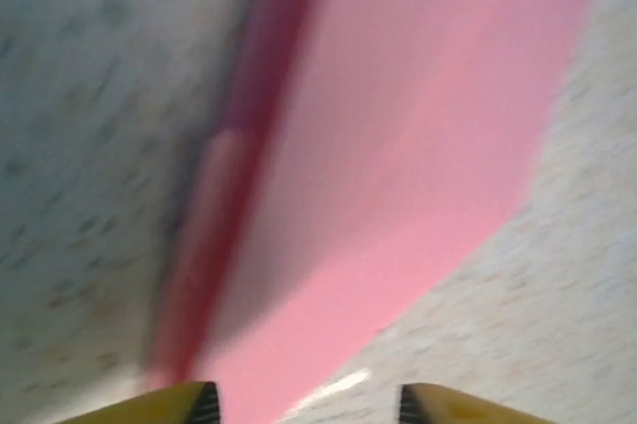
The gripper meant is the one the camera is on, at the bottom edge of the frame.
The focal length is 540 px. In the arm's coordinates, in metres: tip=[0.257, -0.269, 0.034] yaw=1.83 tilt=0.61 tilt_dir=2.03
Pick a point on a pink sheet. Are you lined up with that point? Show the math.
Pink sheet: at (435, 19)
Spot straight below the gripper: (241, 338)
Offset right in the image ≈ 0.049 m
Offset up in the image ≈ 0.063 m
Image right, in the arm's axes = (cos(yaw), sin(yaw)) = (cos(1.83), sin(1.83)) = (-0.256, 0.967)
Image up, in the arm's axes = (-sin(yaw), cos(yaw)) = (-0.967, -0.256)
Move = offset right × image right + offset up × image up = 0.049 × (-0.256, 0.967) + 0.063 × (-0.967, -0.256) = (-0.073, 0.031) m
New position = tip + move = (0.257, -0.269) + (-0.073, 0.031) = (0.184, -0.238) m
Distance to move = √((-0.073)² + 0.031²) = 0.079 m
Lined up (within 0.02 m)? 0.079 ≥ 0.02, so no
